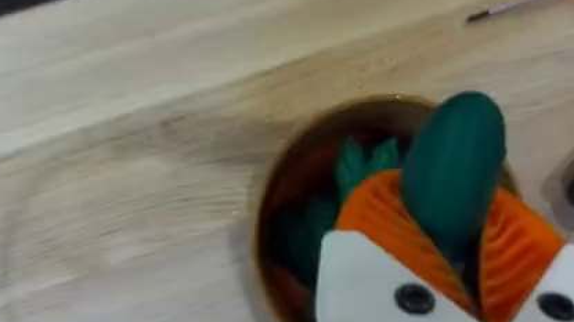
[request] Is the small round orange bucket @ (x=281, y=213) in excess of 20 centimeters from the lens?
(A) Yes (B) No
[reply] (A)
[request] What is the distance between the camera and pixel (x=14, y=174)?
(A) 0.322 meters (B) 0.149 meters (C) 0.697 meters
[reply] (A)
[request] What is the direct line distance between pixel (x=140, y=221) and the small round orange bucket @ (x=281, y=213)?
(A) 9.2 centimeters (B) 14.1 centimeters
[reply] (A)
